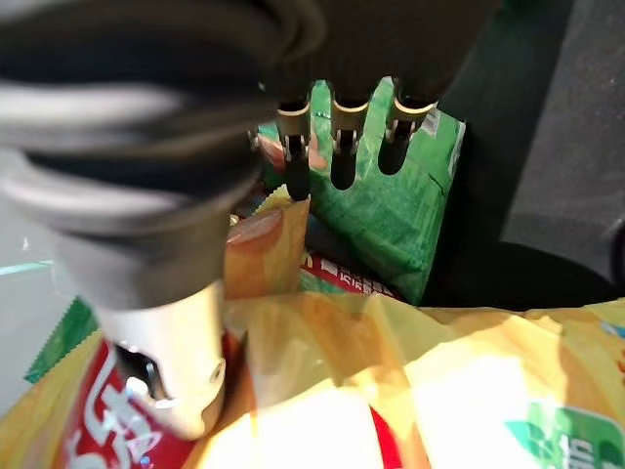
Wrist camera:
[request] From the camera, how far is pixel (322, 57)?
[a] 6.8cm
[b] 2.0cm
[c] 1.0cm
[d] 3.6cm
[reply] a
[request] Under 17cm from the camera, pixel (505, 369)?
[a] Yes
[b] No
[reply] a
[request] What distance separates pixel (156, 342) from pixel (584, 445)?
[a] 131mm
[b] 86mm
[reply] a
